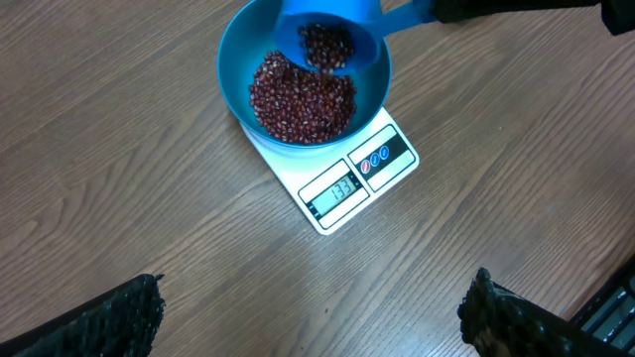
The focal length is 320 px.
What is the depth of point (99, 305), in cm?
7.2
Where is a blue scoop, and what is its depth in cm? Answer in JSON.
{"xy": [355, 14], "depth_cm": 22.6}
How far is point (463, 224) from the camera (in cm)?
39.6
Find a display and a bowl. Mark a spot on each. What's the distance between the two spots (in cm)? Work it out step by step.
Display: pixel (342, 187), depth ≈ 37.7 cm
Bowl: pixel (248, 41), depth ≈ 33.8 cm
Difference across the image ≈ 18.6 cm
Depth difference = 37.7 - 33.8 = 3.9 cm
Straight-line distance = √(difference across the image² + depth difference²) = √(18.6² + 3.9²) = 19.0 cm
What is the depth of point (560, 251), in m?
0.40
